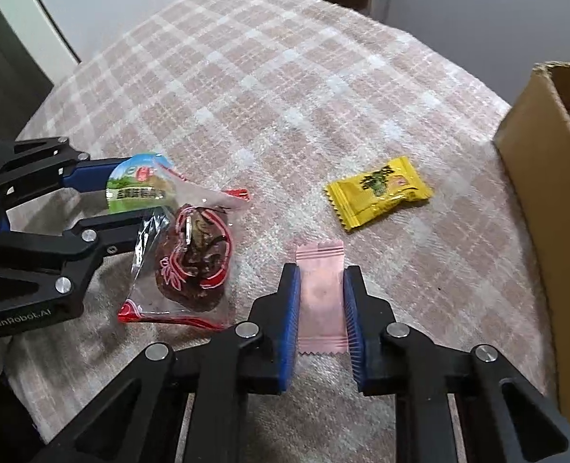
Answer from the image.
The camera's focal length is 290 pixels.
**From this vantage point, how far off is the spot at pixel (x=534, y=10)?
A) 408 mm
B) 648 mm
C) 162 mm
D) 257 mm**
D

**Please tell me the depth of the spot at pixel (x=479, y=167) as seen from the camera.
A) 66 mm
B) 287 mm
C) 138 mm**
C

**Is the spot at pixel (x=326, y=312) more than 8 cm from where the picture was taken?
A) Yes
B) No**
A

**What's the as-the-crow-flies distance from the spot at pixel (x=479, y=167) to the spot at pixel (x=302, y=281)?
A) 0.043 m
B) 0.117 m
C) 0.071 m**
B

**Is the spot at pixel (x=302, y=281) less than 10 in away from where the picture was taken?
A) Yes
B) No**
A

